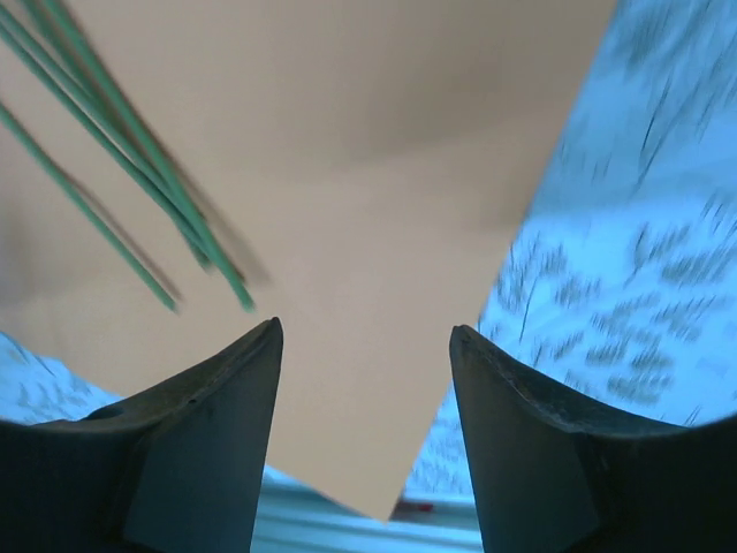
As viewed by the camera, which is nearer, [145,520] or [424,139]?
[145,520]

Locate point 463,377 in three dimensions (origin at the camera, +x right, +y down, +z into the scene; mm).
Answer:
(27, 29, 130)

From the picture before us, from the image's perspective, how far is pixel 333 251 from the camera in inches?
8.18

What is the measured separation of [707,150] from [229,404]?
0.509 ft

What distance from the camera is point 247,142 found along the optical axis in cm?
19.6

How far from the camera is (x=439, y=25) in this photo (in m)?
0.149

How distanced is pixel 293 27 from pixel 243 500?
156 mm

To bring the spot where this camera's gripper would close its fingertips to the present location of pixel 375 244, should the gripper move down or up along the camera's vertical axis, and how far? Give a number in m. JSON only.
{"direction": "up", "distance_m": 0.032}

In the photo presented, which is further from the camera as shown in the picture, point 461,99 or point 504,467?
point 461,99

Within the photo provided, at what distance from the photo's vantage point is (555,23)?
137 mm

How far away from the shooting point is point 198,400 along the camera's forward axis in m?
0.083

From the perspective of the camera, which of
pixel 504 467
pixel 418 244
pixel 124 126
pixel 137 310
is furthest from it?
pixel 137 310

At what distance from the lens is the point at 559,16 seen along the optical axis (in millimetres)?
136

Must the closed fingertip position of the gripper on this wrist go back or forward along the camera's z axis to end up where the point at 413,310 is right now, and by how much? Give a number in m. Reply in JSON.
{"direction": "forward", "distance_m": 0.058}

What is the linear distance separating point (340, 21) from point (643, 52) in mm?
98

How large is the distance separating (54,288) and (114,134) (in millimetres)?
149

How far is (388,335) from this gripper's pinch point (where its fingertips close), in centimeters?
7.2

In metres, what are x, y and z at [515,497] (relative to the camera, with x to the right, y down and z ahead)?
(0.027, 0.042, 0.084)

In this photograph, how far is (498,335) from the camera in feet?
0.649

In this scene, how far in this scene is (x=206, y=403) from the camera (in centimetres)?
8.3

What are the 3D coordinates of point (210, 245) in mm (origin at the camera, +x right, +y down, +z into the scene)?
(-81, -15, 229)

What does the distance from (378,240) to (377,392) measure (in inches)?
3.54

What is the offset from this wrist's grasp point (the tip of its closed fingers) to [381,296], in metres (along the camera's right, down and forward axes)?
(0.007, -0.009, 0.061)

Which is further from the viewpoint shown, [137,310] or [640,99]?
[137,310]

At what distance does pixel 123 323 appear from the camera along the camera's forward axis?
0.973 feet

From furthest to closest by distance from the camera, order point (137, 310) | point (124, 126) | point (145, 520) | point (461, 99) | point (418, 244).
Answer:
1. point (137, 310)
2. point (124, 126)
3. point (418, 244)
4. point (461, 99)
5. point (145, 520)
